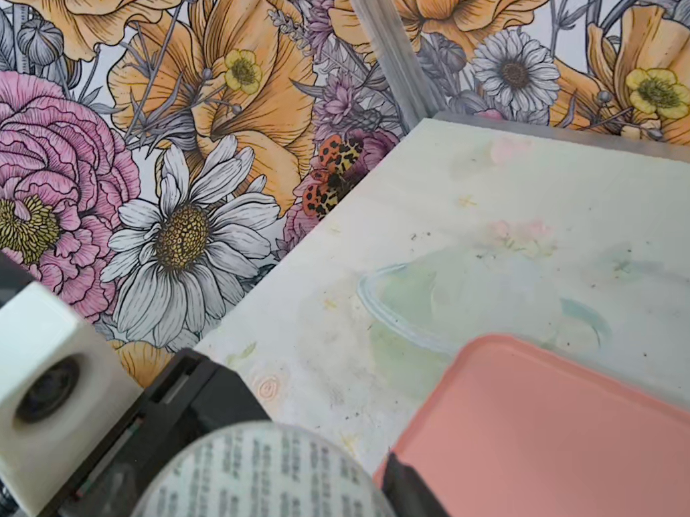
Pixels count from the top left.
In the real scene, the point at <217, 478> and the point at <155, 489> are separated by 12 mm, point to point.
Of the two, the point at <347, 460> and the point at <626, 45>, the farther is the point at <626, 45>.
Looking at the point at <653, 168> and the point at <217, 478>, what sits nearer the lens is the point at <217, 478>.
